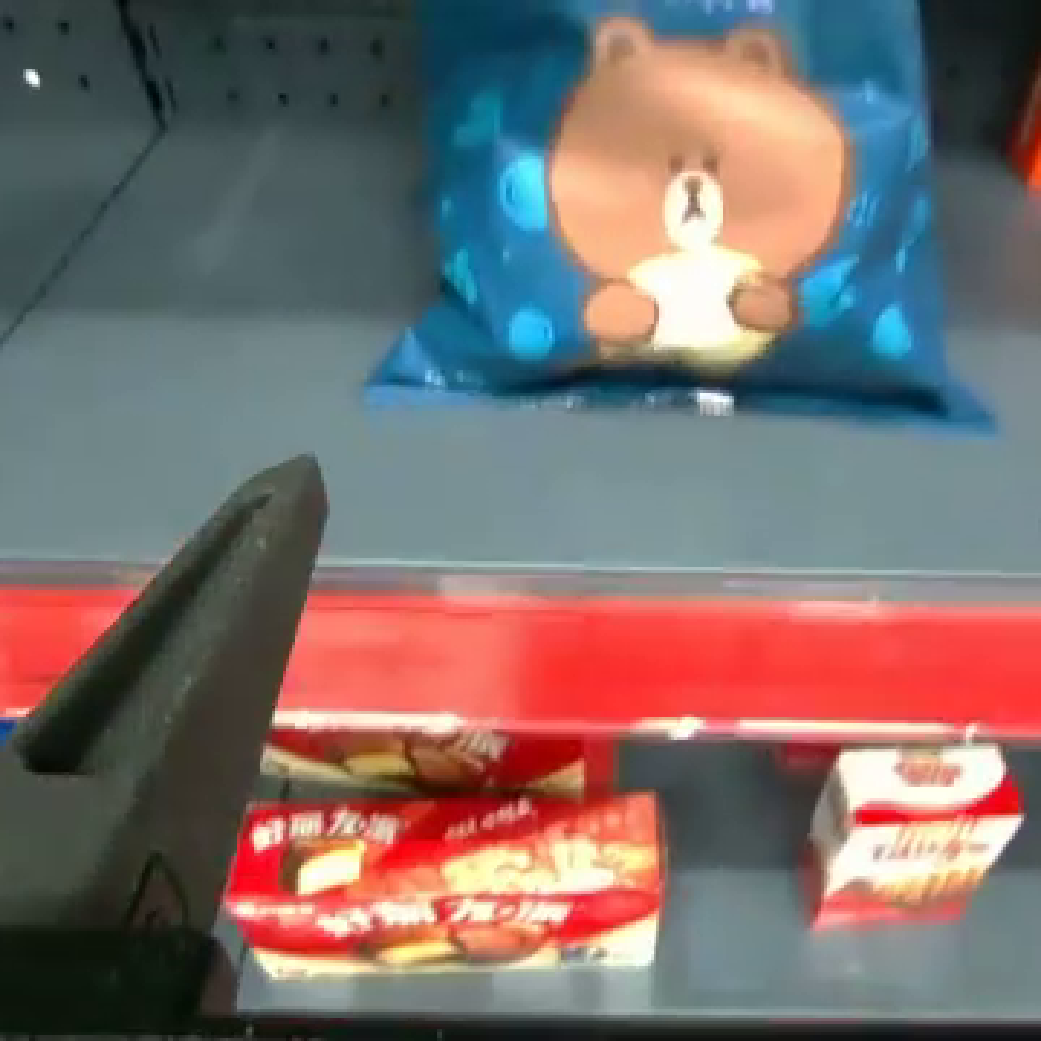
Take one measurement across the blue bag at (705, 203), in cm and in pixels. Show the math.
Physical span ≈ 16.3 cm
Endpoints: (428, 192), (931, 212)
Span in pixels = √((931 − 428)² + (212 − 192)²) = 503 px
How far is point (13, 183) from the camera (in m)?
0.420
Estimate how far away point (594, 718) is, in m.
0.282
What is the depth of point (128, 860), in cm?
7.2
